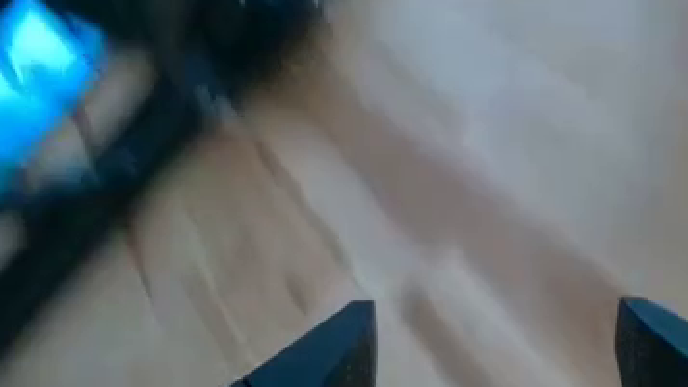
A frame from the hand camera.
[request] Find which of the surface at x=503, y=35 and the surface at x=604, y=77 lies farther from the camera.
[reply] The surface at x=503, y=35.
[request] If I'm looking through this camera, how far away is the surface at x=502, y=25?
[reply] ~13.8 inches.
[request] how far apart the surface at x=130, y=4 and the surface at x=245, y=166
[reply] ~4.9 inches.
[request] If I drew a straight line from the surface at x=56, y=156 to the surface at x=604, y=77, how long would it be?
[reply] ~17.1 inches.
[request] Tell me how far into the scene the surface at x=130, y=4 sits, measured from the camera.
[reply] ~16.8 inches.
